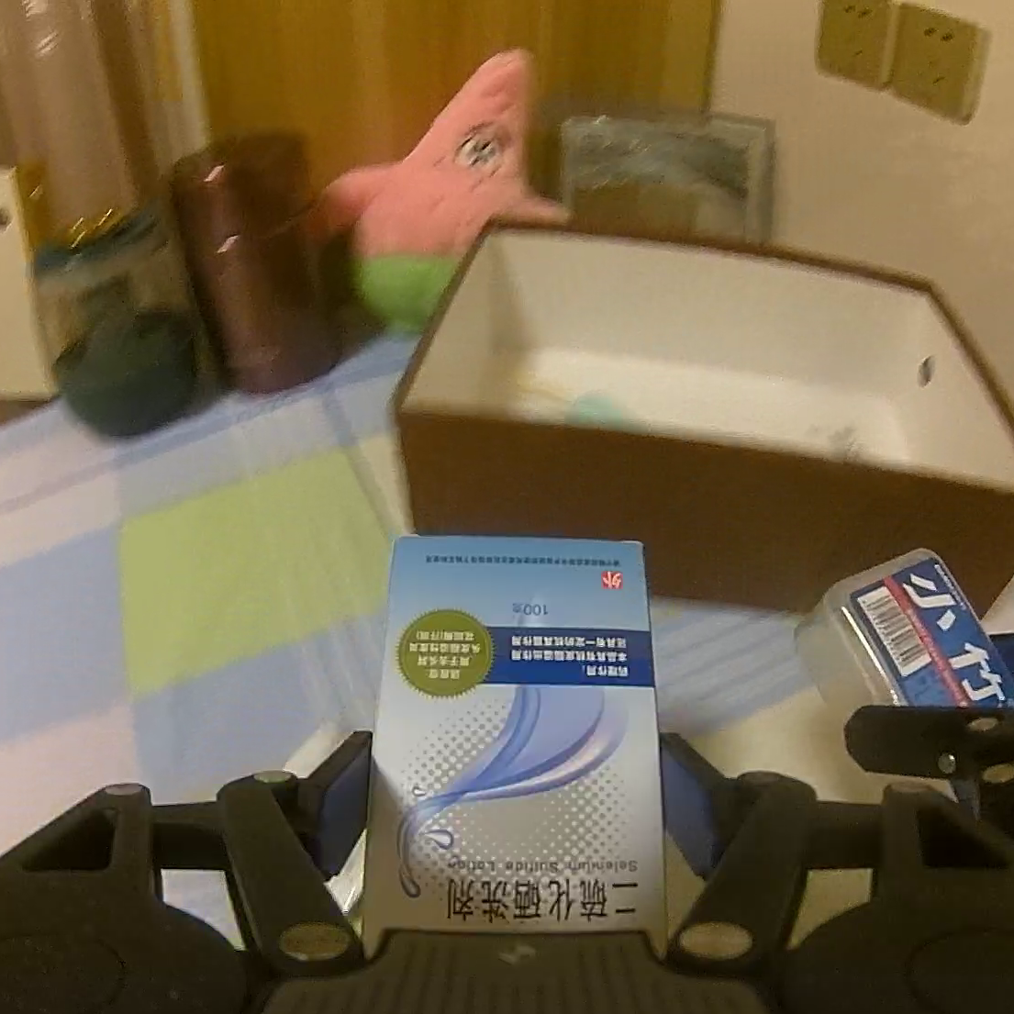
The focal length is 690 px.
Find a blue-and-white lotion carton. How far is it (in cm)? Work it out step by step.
Position in the image: (518, 733)
Endpoints: (373, 735), (658, 738)
Apparent span = sqrt((658 - 373)^2 + (738 - 735)^2) = 285 px
Real span: about 6.0 cm
Depth = focal length * real span / apparent span = 690 * 6.0 / 285 = 14.5 cm
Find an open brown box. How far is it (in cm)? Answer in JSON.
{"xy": [719, 513], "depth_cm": 31.2}
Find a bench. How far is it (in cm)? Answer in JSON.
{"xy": [77, 596], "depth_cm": 36.9}
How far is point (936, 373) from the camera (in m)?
0.409
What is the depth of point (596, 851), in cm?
12.8
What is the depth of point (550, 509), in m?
0.329
